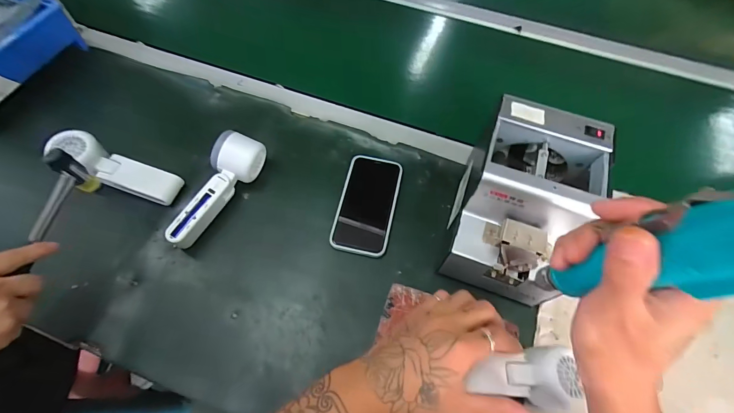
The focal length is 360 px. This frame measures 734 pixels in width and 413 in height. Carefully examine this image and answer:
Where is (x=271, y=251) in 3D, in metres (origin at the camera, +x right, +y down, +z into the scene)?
(-0.124, 0.059, 0.463)

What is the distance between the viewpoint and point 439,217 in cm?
50.0

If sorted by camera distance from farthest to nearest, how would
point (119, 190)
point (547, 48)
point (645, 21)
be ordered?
point (645, 21) → point (547, 48) → point (119, 190)

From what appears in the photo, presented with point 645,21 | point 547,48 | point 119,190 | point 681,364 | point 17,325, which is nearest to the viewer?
point 17,325

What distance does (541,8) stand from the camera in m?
1.04

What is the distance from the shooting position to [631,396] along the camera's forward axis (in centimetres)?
23.3

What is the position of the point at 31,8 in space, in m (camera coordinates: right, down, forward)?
(-0.540, -0.319, 0.576)

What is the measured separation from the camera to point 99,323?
1.361ft

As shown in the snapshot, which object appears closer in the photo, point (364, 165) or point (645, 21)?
point (364, 165)

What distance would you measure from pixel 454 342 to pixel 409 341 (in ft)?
0.13

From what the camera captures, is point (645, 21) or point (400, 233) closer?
point (400, 233)

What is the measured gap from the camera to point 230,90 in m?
0.58

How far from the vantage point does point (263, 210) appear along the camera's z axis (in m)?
0.49

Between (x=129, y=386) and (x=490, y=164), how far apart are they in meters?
1.01

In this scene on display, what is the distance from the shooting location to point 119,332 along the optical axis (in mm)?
416

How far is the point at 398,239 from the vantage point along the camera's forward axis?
0.48 m

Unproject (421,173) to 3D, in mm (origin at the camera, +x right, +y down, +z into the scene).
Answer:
(79, -48, 521)

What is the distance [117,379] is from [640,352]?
1048mm

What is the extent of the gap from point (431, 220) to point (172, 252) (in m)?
0.34

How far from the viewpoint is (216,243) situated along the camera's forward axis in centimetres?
47.4

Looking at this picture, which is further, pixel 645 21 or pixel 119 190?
pixel 645 21

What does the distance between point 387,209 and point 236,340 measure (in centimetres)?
24.5

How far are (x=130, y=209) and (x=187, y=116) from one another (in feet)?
0.55
